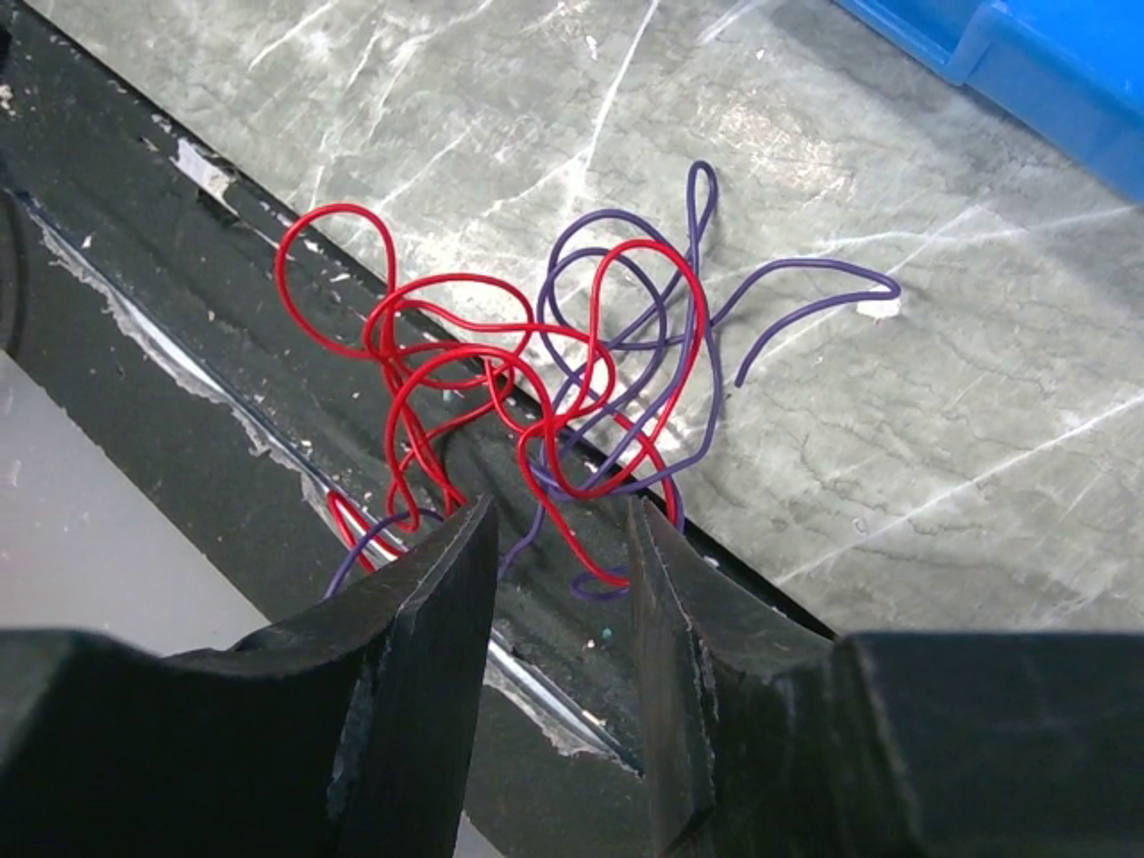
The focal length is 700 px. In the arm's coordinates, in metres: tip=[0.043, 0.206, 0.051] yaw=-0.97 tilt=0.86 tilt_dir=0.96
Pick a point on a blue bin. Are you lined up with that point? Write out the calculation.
Blue bin: at (1059, 63)
Going straight down, the gripper lands at: (630, 482)
Error right in the image ≈ 0.085 m
Error up in the image ≈ 0.078 m
Image right, in the arm's axes = (cos(yaw), sin(yaw)) = (cos(-0.97), sin(-0.97)) = (0.565, -0.825)
Image up, in the arm's axes = (-sin(yaw), cos(yaw)) = (0.825, 0.565)
Move = error right · image right + error up · image up = 0.085 · (0.565, -0.825) + 0.078 · (0.825, 0.565) = (0.112, -0.026) m
New position = tip + move = (0.043, 0.206) + (0.112, -0.026) = (0.155, 0.180) m
Distance to move = √(0.112² + (-0.026)²) = 0.115 m
Lined up (within 0.02 m)? 0.115 ≥ 0.02, so no
